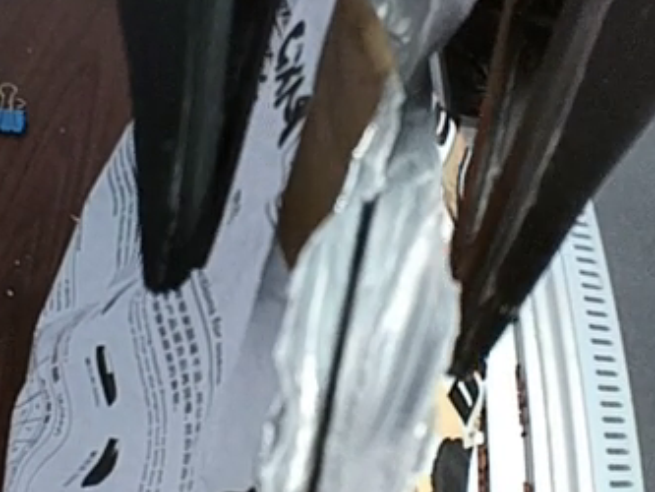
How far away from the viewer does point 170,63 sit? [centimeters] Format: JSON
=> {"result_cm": 7.4}
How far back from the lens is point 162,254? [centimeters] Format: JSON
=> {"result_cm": 8.7}
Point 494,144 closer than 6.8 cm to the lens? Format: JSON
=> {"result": false}
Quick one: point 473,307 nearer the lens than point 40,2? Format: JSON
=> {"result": true}
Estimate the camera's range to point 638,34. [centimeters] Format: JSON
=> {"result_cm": 6.5}
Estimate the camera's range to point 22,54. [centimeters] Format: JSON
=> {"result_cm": 47.2}
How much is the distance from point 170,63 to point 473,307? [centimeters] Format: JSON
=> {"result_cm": 5.0}
